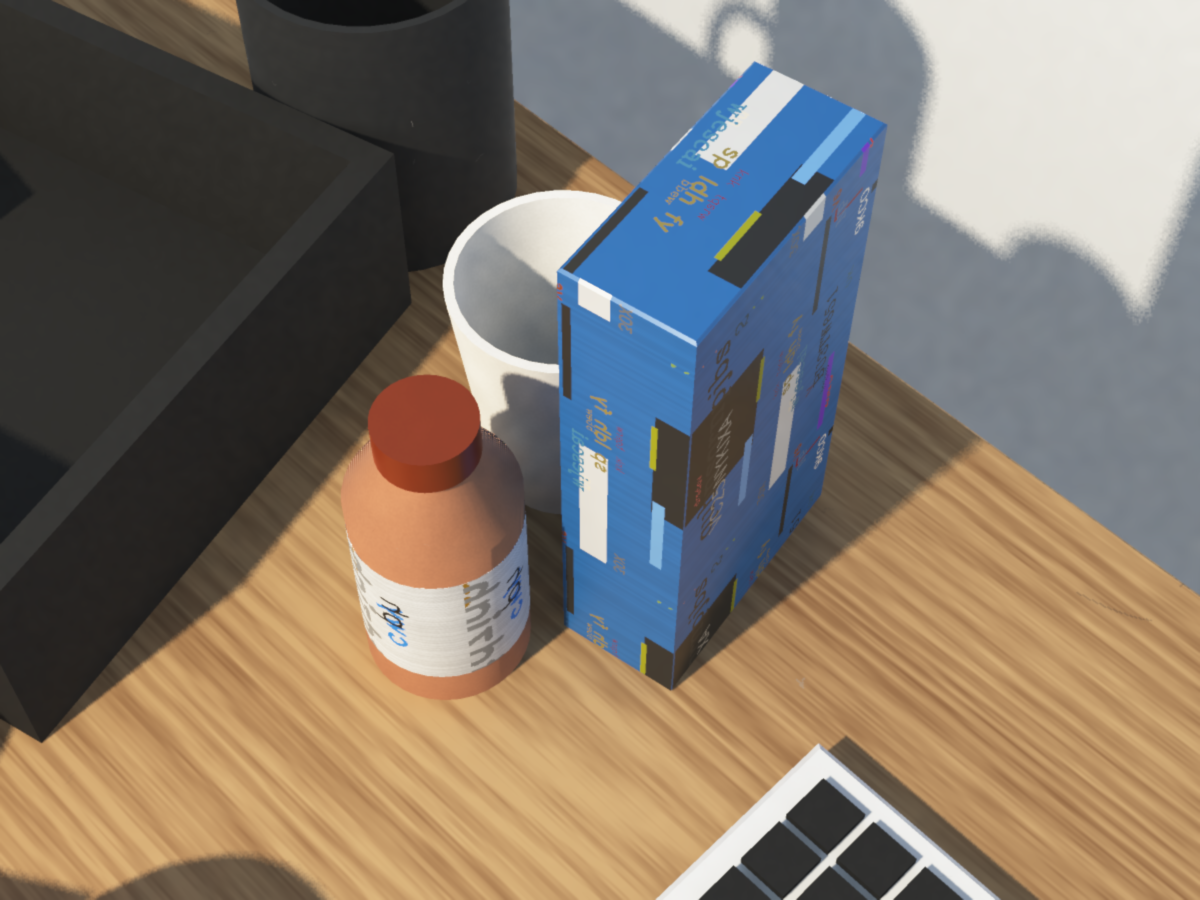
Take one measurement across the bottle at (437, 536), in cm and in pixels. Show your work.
Real span: about 5.0 cm
Edges: (349, 543), (526, 531)
Span in the image = sqrt((526 - 349)^2 + (543 - 531)^2) = 177 px
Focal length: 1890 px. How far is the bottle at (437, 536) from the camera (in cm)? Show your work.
Depth = focal length * real span / span in the image = 1890 * 5.0 / 177 = 53.4 cm
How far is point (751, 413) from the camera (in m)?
0.507
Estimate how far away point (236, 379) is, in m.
0.580
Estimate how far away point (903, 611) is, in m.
0.597
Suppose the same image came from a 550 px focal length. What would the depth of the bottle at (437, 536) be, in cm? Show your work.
Depth = focal length * real span / span in the image = 550 * 5.0 / 177 = 15.5 cm
